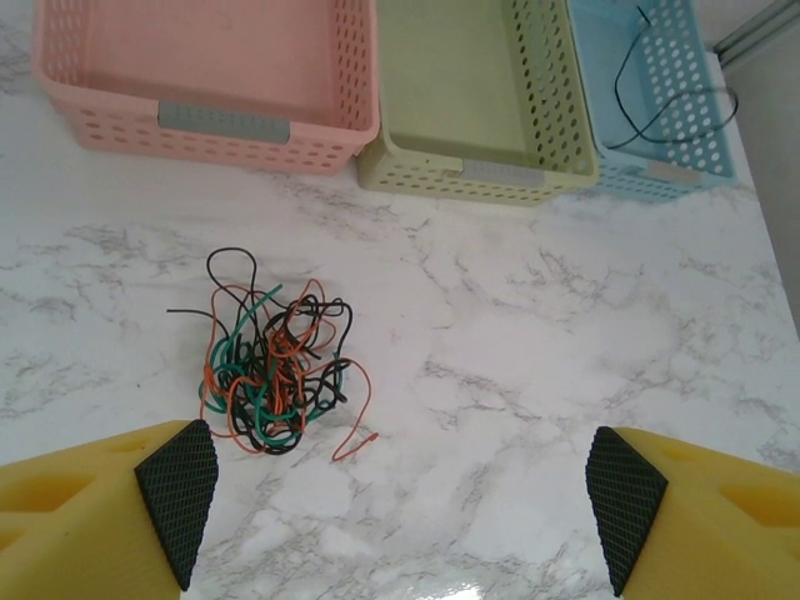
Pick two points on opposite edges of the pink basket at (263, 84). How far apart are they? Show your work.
Physical size ≈ 20.6 cm
Opposite edges: (43, 86), (376, 86)
Size in pixels = 376 − 43 = 333 px
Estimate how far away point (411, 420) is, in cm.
39.7
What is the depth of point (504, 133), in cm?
51.0
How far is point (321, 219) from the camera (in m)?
0.408
